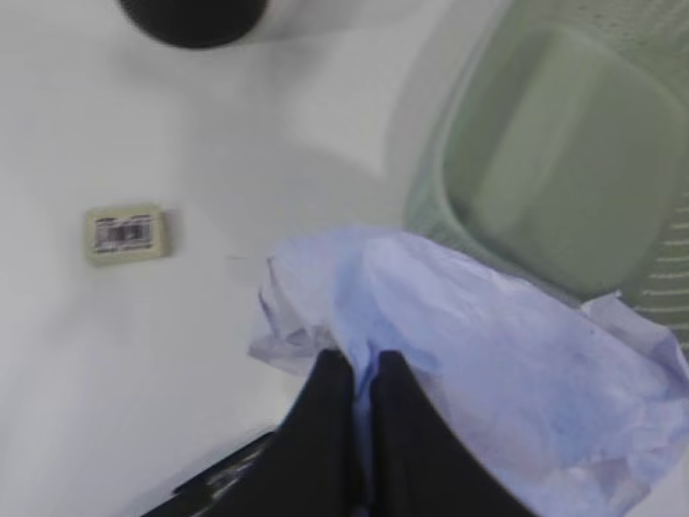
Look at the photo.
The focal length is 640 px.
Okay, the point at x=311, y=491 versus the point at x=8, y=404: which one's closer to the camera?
point at x=311, y=491
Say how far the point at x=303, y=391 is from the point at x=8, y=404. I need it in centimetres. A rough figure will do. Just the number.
22
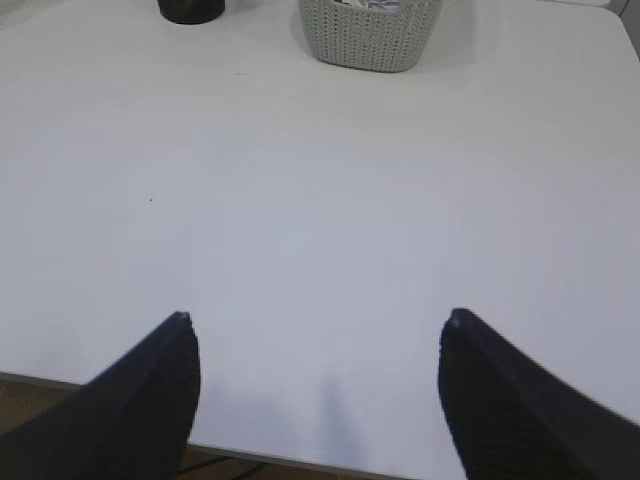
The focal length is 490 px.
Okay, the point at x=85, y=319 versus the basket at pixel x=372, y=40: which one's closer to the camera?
point at x=85, y=319
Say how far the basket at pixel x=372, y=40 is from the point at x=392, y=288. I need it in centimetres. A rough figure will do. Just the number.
27
